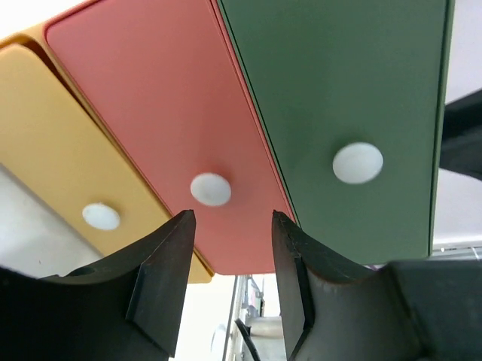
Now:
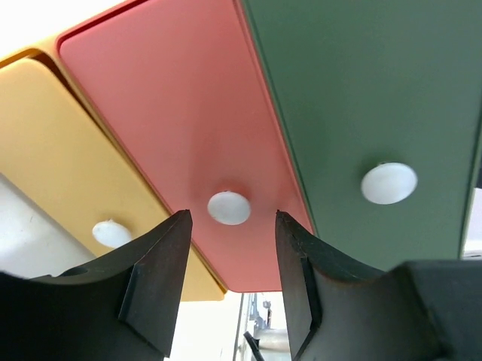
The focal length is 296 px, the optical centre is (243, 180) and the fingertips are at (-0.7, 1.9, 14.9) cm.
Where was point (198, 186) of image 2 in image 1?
[182, 169]
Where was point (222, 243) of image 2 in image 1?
[207, 225]
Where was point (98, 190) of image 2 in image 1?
[87, 174]
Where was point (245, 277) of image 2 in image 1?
[230, 259]
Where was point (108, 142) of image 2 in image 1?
[98, 130]
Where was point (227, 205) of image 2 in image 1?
[208, 186]
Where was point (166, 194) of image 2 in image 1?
[154, 181]
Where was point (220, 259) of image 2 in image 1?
[205, 242]
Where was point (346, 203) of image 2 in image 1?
[320, 183]
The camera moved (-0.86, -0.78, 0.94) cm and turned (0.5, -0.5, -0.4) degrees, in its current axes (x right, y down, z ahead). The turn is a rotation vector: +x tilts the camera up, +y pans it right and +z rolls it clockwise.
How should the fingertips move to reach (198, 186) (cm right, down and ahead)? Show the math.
In image 1: (182, 169)
Lens distortion: small
Corrected for the turn = (182, 169) rotated by (-0.5, 0.5, 0.4) degrees = (185, 171)
Disparity in y = 171 - 186 = -15 px
Pixels from centre = 171 - 180 = -9 px
Depth = (focal length × move down - pixels from centre × move ahead) / disparity = (296 × (-0.78) - (-9) × 0.94) / (-15) = (-230.88 - (-8.46)) / (-15) = -222.42 / (-15) = 14.8 cm
Right of the camera = (x - centre x) × depth / focal length = (198 - 243) × 14.8 / 296 = -2.2 cm
Down from the camera = (y - centre y) × depth / focal length = (186 - 180) × 14.8 / 296 = 0.3 cm
From the fingertips = (right, down, depth) - fingertips = (-2.2, 0.3, 14.8) - (-0.7, 1.9, 14.9) = (-1.5, -1.6, -0.1) cm
Between the fingers? maybe
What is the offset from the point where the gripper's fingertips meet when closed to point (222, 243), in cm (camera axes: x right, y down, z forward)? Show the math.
In image 1: (207, 225)
Lens distortion: small
Corrected for the turn = (207, 225) rotated by (-0.5, 0.5, 0.4) degrees = (209, 227)
Disparity in y = 227 - 243 = -16 px
Pixels from centre = 227 - 180 = 47 px
Depth = (focal length × move down - pixels from centre × move ahead) / disparity = (296 × (-0.78) - 47 × 0.94) / (-16) = (-230.88 - 44.18) / (-16) = -275.06 / (-16) = 17.2 cm
Right of the camera = (x - centre x) × depth / focal length = (222 - 243) × 17.2 / 296 = -1.2 cm
Down from the camera = (y - centre y) × depth / focal length = (243 - 180) × 17.2 / 296 = 3.7 cm
From the fingertips = (right, down, depth) - fingertips = (-1.2, 3.7, 17.2) - (-0.7, 1.9, 14.9) = (-0.5, 1.8, 2.3) cm
Between the fingers? no
